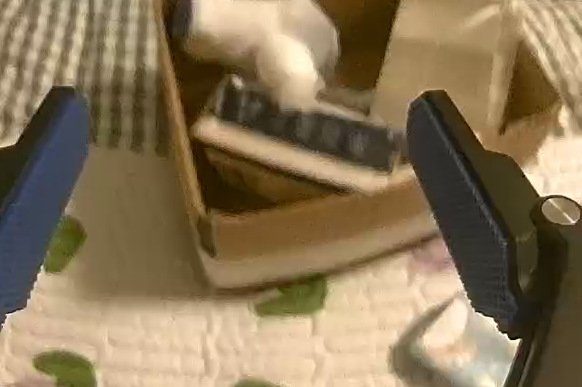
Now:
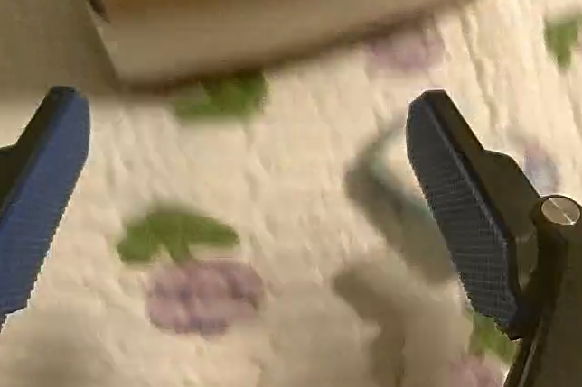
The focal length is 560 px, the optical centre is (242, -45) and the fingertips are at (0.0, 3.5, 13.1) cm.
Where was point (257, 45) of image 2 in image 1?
[324, 263]
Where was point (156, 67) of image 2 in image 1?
[245, 281]
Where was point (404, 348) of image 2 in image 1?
out of view
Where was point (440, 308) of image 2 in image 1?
out of view
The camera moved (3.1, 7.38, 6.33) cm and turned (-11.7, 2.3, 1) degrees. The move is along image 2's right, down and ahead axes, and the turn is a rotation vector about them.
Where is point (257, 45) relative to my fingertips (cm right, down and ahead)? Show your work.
In image 1: (324, 263)
Lens distortion: too large to triangulate
Depth by eye ≈ 25.5 cm
Right of the camera = (x - centre x) · depth / focal length = (257 - 242) · 25.5 / 560 = 0.7 cm
Down from the camera = (y - centre y) · depth / focal length = (45 - (-45)) · 25.5 / 560 = 4.1 cm
From the fingertips = (right, down, depth) - fingertips = (0.7, 4.1, 25.5) - (0.0, 3.5, 13.1) = (0.7, 0.6, 12.4) cm
If I closed now, would that point be between the fingertips? no
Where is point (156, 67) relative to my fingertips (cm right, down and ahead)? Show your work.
In image 1: (245, 281)
Lens distortion: too large to triangulate
Depth by eye ≈ 24.8 cm
Right of the camera = (x - centre x) · depth / focal length = (156 - 242) · 24.8 / 560 = -3.8 cm
Down from the camera = (y - centre y) · depth / focal length = (67 - (-45)) · 24.8 / 560 = 5.0 cm
From the fingertips = (right, down, depth) - fingertips = (-3.8, 5.0, 24.8) - (0.0, 3.5, 13.1) = (-3.8, 1.5, 11.7) cm
If I closed now, would that point be between the fingertips? no
